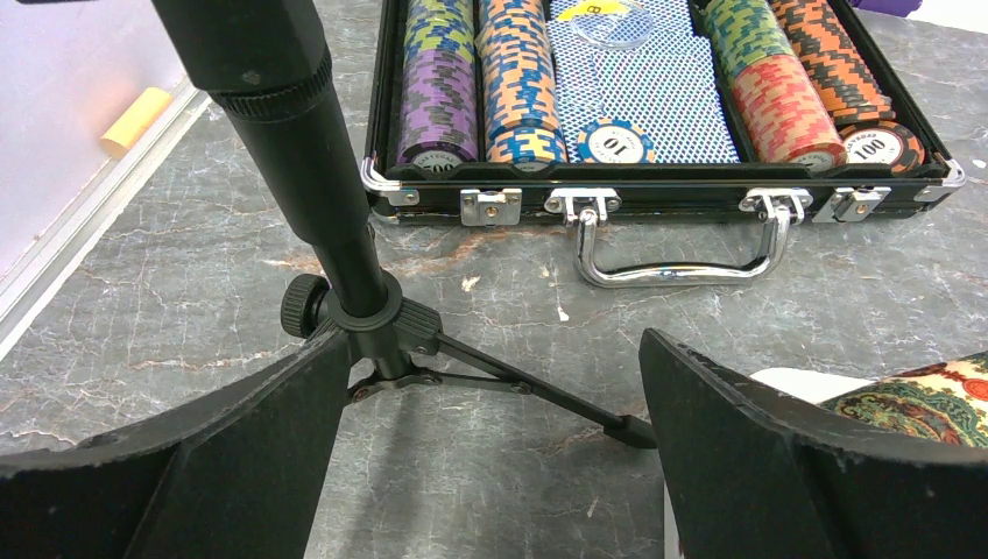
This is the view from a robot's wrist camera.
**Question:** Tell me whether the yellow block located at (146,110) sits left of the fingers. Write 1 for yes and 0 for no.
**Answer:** 1

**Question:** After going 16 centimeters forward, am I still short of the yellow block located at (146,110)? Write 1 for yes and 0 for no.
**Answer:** 1

